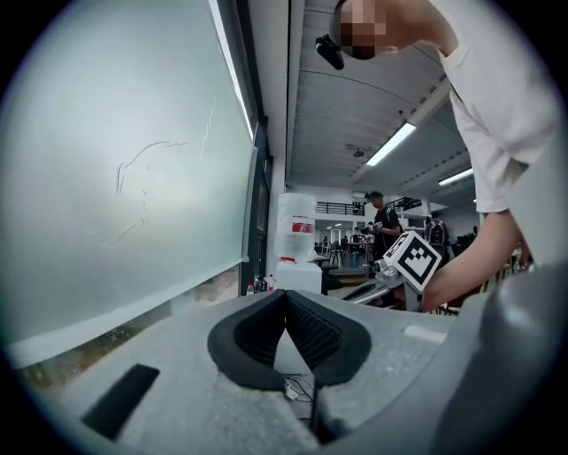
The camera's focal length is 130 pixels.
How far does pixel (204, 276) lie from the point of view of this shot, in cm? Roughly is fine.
Its depth is about 64 cm.
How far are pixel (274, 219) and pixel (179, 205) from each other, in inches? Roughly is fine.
Approximately 81 in.
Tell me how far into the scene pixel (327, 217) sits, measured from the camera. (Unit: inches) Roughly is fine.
175 in.
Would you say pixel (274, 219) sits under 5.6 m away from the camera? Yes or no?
yes
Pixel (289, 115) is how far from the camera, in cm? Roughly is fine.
Around 168 cm.
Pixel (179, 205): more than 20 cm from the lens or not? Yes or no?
yes
